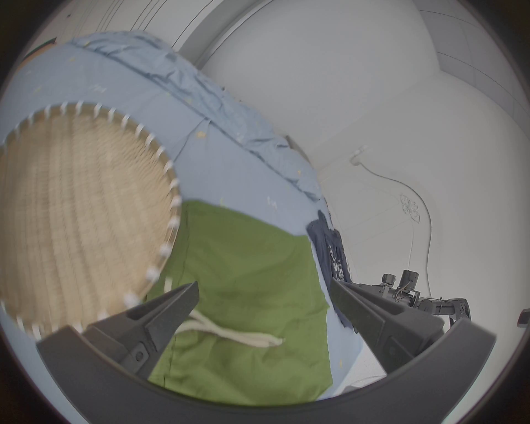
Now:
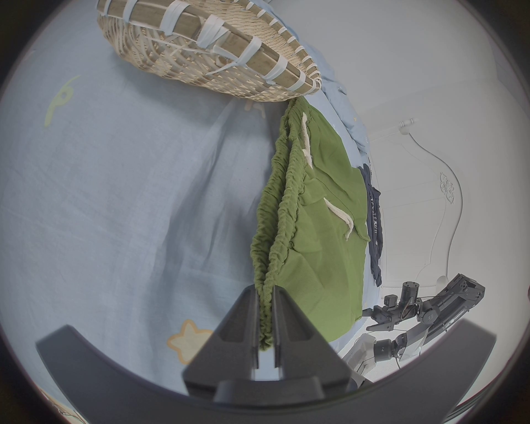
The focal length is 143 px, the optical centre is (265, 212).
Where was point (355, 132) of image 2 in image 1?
[302, 183]
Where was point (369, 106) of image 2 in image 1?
[319, 143]
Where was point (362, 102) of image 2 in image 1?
[311, 141]
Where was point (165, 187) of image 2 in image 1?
out of view
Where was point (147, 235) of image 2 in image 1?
out of view
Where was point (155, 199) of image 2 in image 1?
out of view
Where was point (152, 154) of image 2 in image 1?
out of view
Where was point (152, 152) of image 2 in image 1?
out of view
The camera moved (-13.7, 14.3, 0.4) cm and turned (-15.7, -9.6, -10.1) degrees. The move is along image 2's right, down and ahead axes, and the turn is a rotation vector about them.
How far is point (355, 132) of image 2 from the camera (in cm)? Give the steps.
Match in image 1: (302, 183)
Lens distortion: too large to triangulate
Depth by eye ≈ 65.3 cm
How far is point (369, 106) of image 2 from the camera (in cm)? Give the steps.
Match in image 1: (319, 143)
Lens distortion: too large to triangulate
Depth by eye ≈ 120.5 cm
